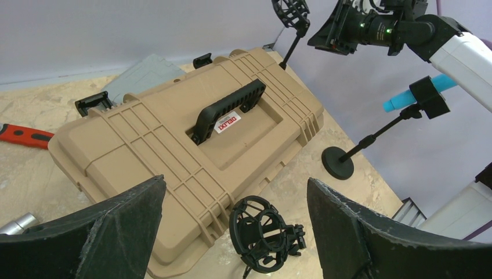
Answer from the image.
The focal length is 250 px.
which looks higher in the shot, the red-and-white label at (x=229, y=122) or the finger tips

the red-and-white label at (x=229, y=122)

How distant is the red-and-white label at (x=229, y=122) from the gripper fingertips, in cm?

28.4 cm

